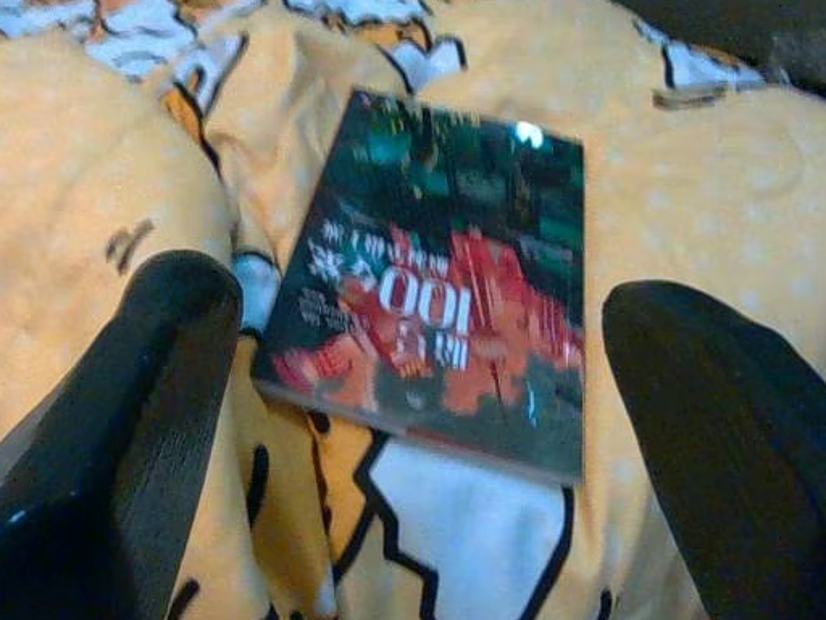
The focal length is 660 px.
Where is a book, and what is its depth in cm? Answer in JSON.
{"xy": [447, 278], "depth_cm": 31.1}
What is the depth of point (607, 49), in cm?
49.1
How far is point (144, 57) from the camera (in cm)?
56.4
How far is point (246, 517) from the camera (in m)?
0.208
